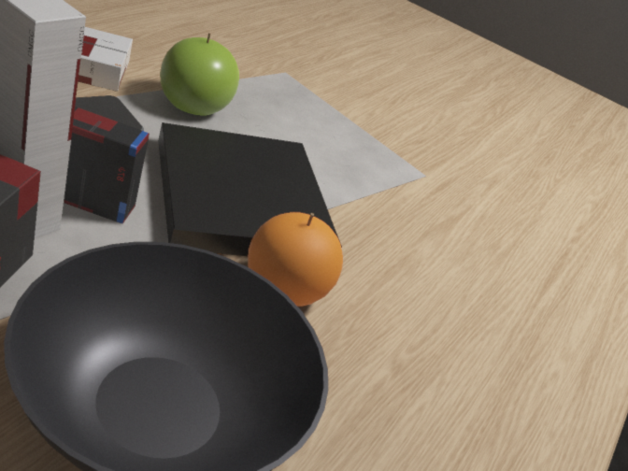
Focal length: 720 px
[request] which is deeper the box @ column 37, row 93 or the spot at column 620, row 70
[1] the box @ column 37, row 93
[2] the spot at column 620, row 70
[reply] 2
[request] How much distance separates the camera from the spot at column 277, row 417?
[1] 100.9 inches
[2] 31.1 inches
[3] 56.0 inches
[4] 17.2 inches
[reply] 4
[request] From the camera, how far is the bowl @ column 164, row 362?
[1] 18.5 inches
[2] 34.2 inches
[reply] 1
